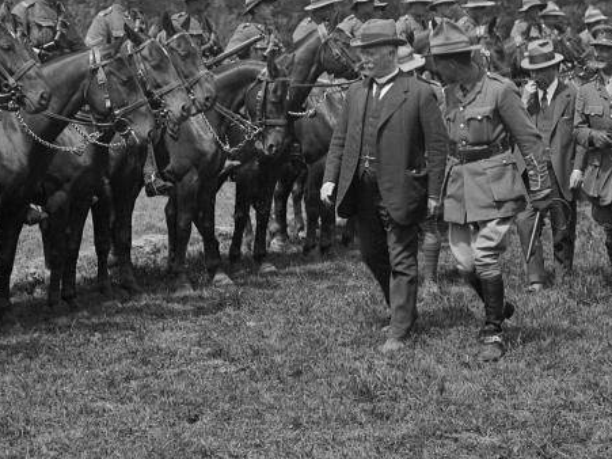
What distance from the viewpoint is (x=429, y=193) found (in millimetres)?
9939

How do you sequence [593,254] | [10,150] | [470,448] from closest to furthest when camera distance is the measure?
[470,448], [10,150], [593,254]

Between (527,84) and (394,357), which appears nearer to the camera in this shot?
(394,357)

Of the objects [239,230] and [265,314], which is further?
[239,230]

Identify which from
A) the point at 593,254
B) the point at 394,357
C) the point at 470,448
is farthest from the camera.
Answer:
the point at 593,254

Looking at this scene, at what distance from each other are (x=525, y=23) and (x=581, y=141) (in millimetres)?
7113

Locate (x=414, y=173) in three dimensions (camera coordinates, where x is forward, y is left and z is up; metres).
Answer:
(10.01, -0.86, 0.45)

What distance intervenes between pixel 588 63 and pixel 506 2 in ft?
160

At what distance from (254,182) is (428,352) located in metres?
6.22

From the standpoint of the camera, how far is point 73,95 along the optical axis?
12353mm

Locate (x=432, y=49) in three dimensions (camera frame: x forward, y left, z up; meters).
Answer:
(9.79, -0.98, 1.39)

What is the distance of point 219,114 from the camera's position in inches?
595

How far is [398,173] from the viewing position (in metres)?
9.98

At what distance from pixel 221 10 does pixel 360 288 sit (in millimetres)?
38400

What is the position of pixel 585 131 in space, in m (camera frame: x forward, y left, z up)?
(12.19, -2.67, 0.94)

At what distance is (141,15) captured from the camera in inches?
597

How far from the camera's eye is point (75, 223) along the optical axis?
1313 centimetres

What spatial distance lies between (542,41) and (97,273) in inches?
234

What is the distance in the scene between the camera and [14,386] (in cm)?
928

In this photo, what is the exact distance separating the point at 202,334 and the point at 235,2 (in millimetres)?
40784

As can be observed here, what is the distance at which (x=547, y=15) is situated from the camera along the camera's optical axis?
19.6 m

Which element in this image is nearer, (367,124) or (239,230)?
(367,124)

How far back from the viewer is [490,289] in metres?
9.67
